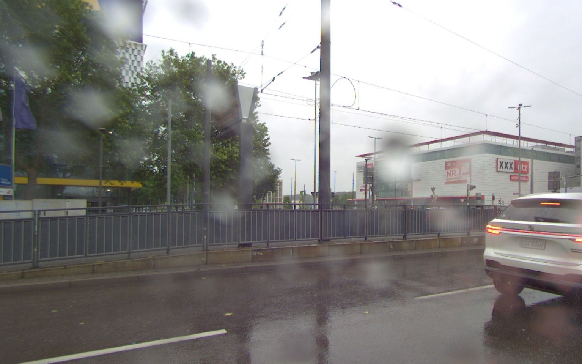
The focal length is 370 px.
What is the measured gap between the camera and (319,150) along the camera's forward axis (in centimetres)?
979

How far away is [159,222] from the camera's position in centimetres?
754

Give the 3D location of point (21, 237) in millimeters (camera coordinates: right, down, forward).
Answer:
(-4478, 894, 6511)

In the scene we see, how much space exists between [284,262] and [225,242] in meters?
1.37

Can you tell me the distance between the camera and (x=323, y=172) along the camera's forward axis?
31.9ft

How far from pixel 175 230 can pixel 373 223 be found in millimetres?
5137

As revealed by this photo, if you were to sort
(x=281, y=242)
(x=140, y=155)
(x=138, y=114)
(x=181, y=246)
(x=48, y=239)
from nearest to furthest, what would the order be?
(x=48, y=239) < (x=181, y=246) < (x=281, y=242) < (x=140, y=155) < (x=138, y=114)

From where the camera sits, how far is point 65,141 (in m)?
31.9

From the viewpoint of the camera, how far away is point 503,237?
4.92 m

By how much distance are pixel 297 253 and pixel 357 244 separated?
1.79 meters

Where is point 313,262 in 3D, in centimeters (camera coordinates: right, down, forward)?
(52, 176, 837)

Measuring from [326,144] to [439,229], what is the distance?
15.0 feet

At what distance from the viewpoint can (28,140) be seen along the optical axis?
115 feet

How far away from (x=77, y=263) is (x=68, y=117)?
3055 cm

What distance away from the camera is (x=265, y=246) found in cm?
833

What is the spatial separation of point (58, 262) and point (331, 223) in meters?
5.70

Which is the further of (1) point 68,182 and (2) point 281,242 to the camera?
(1) point 68,182

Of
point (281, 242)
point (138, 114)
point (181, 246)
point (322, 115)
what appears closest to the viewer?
point (181, 246)

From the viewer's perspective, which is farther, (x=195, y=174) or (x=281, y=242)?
(x=195, y=174)

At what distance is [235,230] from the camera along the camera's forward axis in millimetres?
8239

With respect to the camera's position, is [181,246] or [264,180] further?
[264,180]

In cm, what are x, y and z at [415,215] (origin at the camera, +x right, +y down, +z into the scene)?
(367, 94, 1073)

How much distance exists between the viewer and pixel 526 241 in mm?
4654
